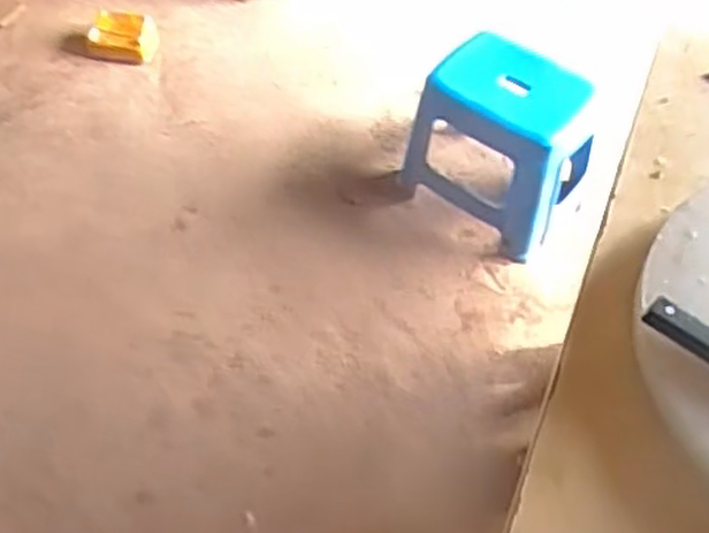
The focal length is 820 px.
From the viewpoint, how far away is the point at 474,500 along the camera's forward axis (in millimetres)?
1457

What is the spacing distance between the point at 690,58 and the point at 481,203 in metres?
0.858

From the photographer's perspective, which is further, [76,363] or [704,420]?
[76,363]

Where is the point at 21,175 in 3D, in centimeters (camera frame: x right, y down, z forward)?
(-80.2, -21.8, 196.0)

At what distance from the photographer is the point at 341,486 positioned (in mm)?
1504

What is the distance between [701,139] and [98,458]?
3.990 ft

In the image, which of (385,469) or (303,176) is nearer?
(385,469)

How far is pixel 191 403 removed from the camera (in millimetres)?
1618

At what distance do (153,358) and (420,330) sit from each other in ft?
1.823

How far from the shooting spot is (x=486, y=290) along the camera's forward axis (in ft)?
5.830

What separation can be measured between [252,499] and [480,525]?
0.417m

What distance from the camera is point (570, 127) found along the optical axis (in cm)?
163.5

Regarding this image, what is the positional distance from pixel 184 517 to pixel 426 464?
0.460 m

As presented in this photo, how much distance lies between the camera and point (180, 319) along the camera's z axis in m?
1.729

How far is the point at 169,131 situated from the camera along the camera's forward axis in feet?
6.663

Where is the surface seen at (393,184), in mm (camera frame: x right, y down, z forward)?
(87, -187, 1921)

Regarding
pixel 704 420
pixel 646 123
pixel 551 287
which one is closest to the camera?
pixel 704 420

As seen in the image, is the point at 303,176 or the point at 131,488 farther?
the point at 303,176

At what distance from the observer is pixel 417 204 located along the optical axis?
6.189 ft

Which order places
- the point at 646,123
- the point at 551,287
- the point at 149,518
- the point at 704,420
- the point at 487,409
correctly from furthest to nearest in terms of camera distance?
the point at 551,287
the point at 487,409
the point at 149,518
the point at 646,123
the point at 704,420

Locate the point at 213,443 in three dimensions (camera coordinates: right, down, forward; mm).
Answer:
(-274, 344, 1572)

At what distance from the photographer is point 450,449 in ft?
5.055

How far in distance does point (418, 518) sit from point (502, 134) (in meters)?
0.747
